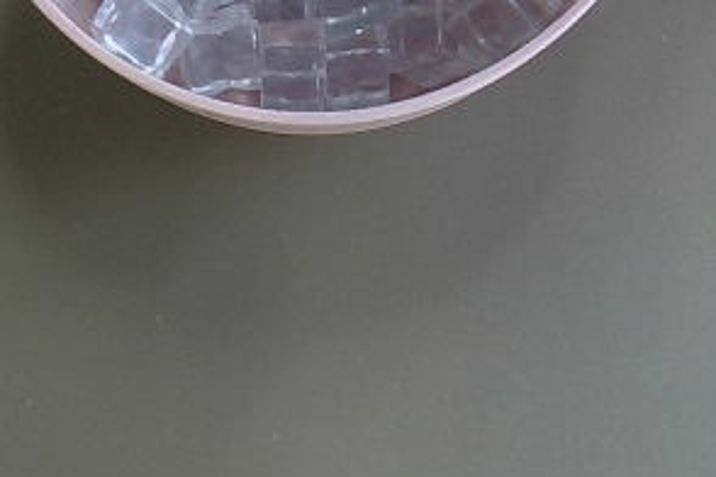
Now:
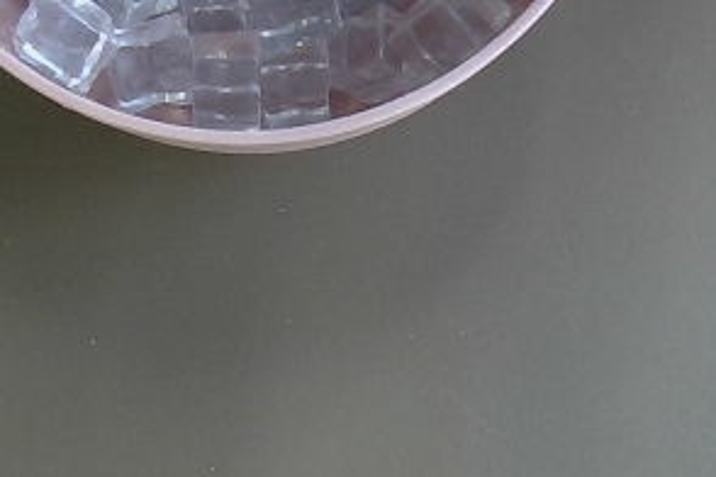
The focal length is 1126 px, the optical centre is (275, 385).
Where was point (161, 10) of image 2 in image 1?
[228, 1]
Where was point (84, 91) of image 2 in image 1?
[160, 76]
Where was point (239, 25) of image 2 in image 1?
[303, 14]
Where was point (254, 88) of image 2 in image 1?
[319, 73]
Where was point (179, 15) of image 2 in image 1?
[245, 5]
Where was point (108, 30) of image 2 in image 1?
[182, 20]
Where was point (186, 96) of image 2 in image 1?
[252, 81]
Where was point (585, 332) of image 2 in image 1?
[628, 302]
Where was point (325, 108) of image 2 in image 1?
[384, 91]
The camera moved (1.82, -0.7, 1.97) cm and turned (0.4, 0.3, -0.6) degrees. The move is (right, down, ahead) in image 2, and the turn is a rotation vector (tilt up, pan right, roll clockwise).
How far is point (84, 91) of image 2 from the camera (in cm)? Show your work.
Match in image 1: (160, 76)
Lens distortion: small
Corrected for the turn = (160, 76) rotated by (-0.4, -0.3, 0.6) degrees = (157, 83)
Disparity in x = 157 - 84 = 73 px
Pixels from centre = 157 - 275 = -118 px
Depth = (focal length * move right - pixels from centre * move ahead) / disparity = (1126 * 1.82 - (-118) * 1.97) / 73 = (2049.32 - (-232.46)) / 73 = 2281.78 / 73 = 31.3 cm
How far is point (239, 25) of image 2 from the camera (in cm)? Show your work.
Match in image 1: (303, 14)
Lens distortion: small
Corrected for the turn = (303, 14) rotated by (-0.4, -0.3, 0.6) degrees = (301, 23)
Disparity in x = 301 - 239 = 62 px
Pixels from centre = 301 - 275 = 26 px
Depth = (focal length * move right - pixels from centre * move ahead) / disparity = (1126 * 1.82 - 26 * 1.97) / 62 = (2049.32 - 51.22) / 62 = 1998.1 / 62 = 32.2 cm
